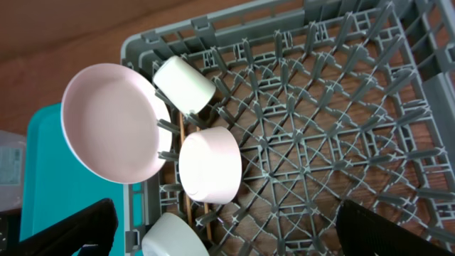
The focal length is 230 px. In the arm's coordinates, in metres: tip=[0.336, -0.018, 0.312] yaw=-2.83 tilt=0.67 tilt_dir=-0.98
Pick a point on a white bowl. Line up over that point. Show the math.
White bowl: pixel (112, 109)
Going straight down, the gripper lands at: (265, 186)
Error right in the image ~ -0.227 m
Error up in the image ~ 0.117 m
Image right, in the arm's axes = (cos(yaw), sin(yaw)) = (cos(-2.83), sin(-2.83)) = (-0.952, -0.307)
Image up, in the arm's axes = (-sin(yaw), cos(yaw)) = (0.307, -0.952)
Move = error right * image right + error up * image up = -0.227 * (-0.952, -0.307) + 0.117 * (0.307, -0.952) = (0.252, -0.042) m
Goal = tip + move = (0.336, -0.018) + (0.252, -0.042) = (0.588, -0.060) m
Length of the move = sqrt(0.252**2 + (-0.042)**2) = 0.255 m
Already lined up (within 0.02 m)? 0.255 >= 0.02, so no
